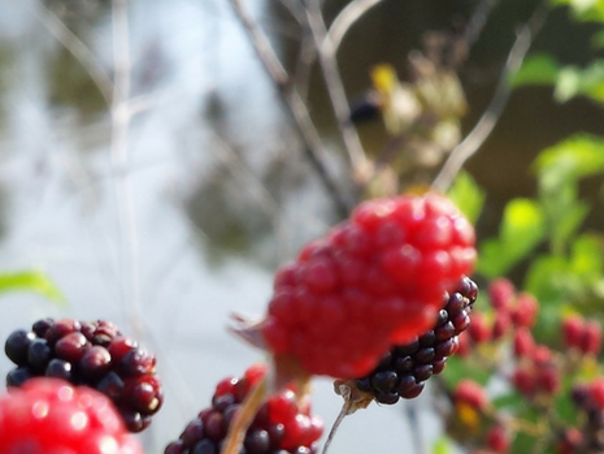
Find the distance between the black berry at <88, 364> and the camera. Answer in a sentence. It's 5.1 inches away.
